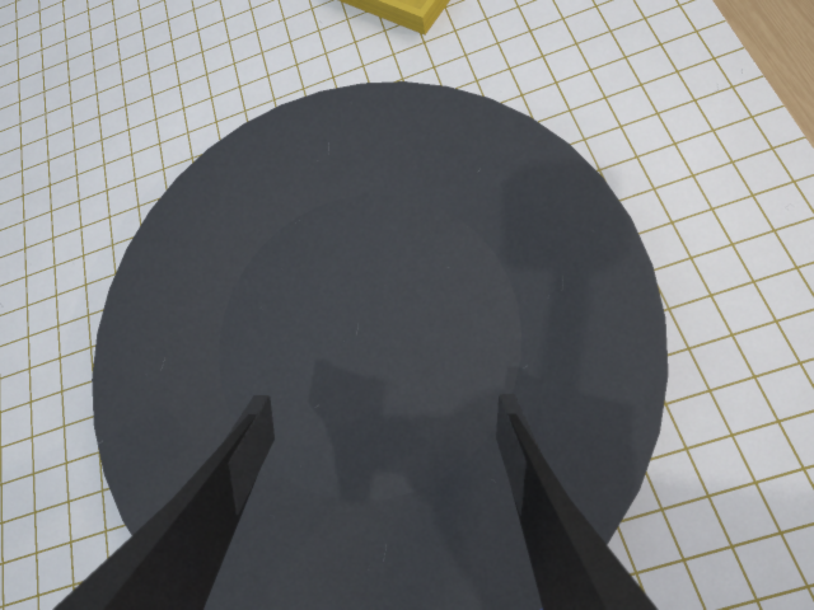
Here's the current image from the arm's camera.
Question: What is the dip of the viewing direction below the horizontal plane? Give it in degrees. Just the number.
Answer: 72

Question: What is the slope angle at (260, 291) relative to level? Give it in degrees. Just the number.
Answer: 0

